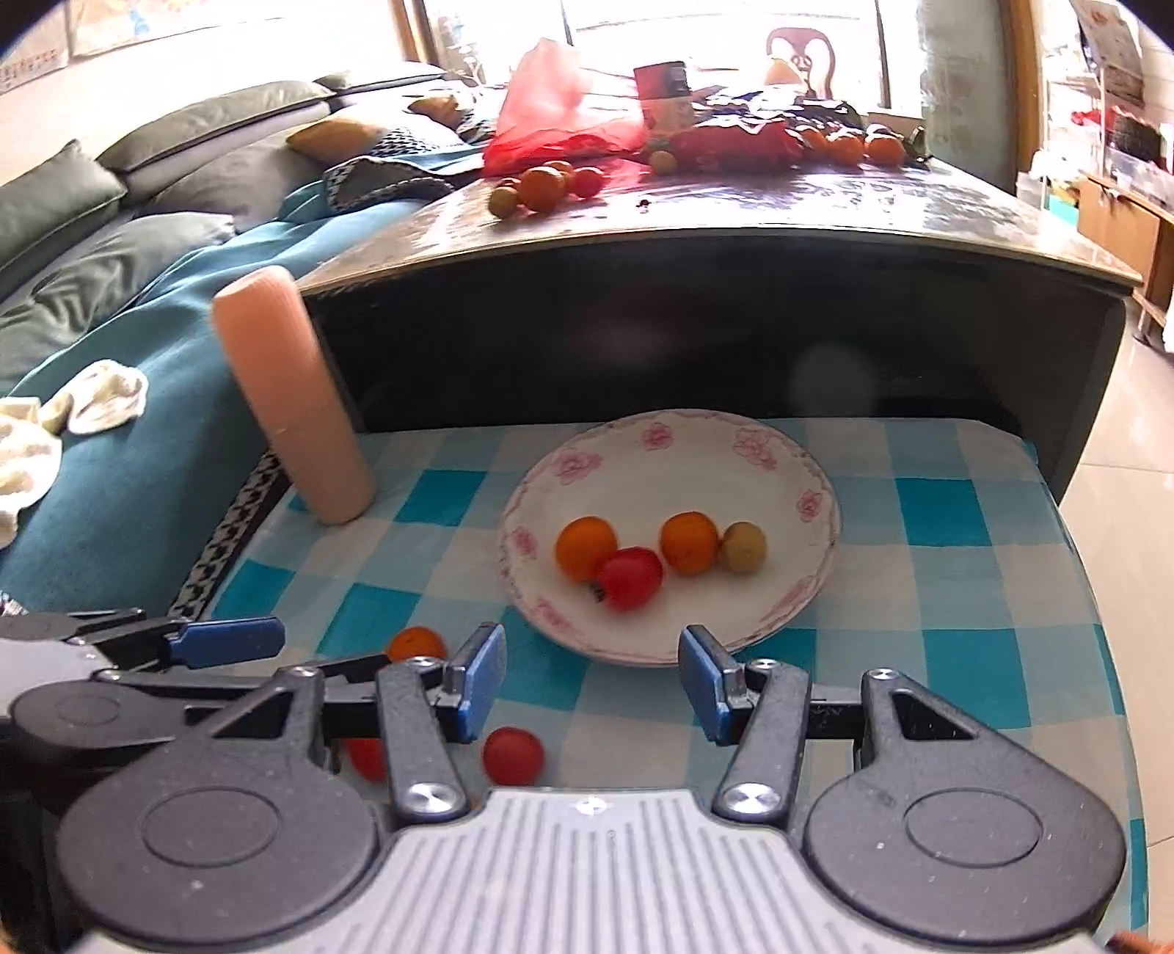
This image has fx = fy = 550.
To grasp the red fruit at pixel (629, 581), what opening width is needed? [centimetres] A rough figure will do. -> 3 cm.
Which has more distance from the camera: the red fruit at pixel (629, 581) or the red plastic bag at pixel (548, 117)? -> The red plastic bag.
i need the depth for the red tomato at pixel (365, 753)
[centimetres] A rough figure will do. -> 21 cm.
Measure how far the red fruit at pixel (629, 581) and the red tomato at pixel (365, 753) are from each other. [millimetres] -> 148 mm.
